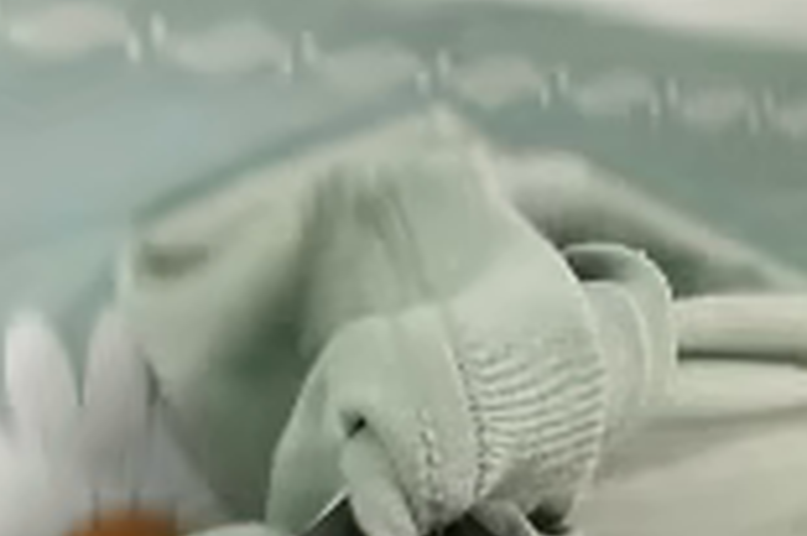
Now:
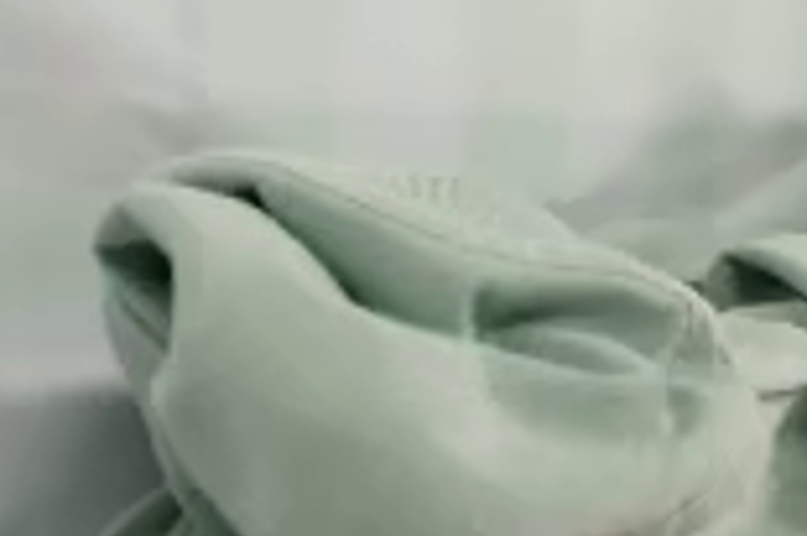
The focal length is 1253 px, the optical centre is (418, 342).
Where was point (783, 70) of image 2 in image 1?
out of view
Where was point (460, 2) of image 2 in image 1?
out of view
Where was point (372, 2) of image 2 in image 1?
out of view
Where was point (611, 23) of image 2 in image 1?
out of view
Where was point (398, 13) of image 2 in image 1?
out of view
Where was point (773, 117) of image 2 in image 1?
out of view
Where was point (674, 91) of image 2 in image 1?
out of view
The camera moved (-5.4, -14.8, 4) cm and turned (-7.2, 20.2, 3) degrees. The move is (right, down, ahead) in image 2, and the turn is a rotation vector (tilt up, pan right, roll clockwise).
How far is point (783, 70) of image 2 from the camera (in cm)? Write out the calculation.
In image 1: out of view, so can't triangulate
Estimated depth ≈ 38.0 cm
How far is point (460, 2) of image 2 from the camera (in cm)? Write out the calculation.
In image 1: out of view, so can't triangulate
Estimated depth ≈ 26.1 cm
